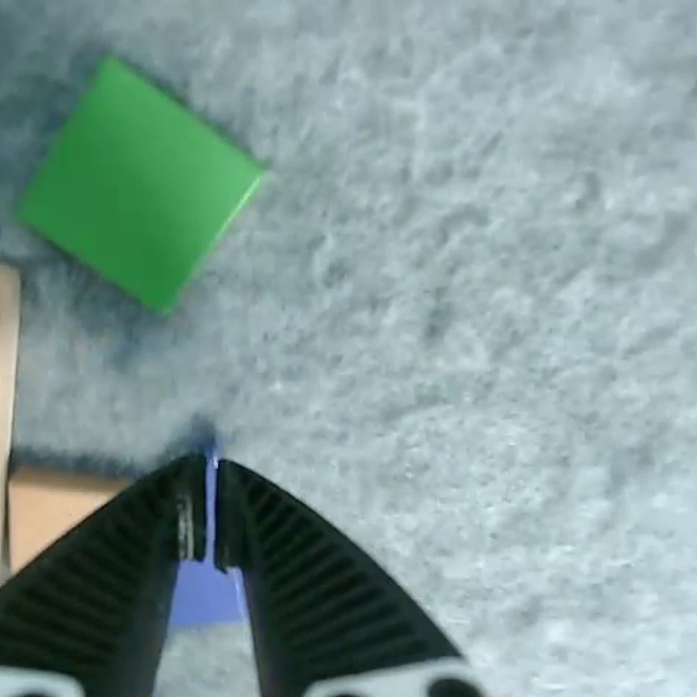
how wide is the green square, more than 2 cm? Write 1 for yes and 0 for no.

1

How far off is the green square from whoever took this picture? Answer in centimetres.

12.4 cm

